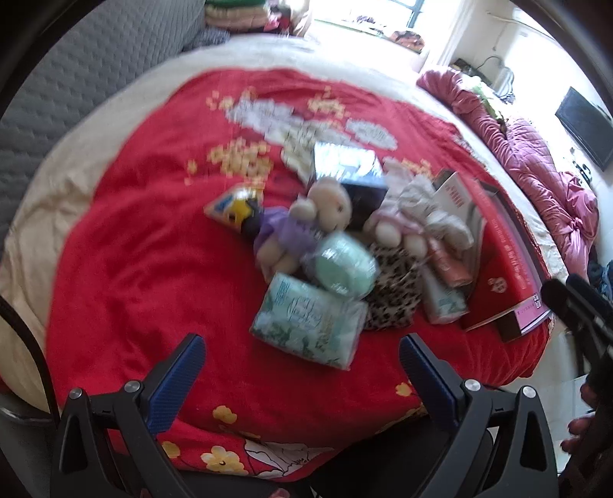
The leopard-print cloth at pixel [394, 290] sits 0.188m from the camera.
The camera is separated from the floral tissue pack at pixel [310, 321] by 0.158m.
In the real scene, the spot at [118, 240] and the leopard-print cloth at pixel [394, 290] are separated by 0.275m, point to point.
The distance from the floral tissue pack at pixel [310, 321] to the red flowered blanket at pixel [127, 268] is 0.181m.
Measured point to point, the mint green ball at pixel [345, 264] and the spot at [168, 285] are 0.152m apart.
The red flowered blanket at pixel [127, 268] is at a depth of 0.181m.
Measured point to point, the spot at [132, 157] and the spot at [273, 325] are 0.315m apart.
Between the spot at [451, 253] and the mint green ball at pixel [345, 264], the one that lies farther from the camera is the spot at [451, 253].
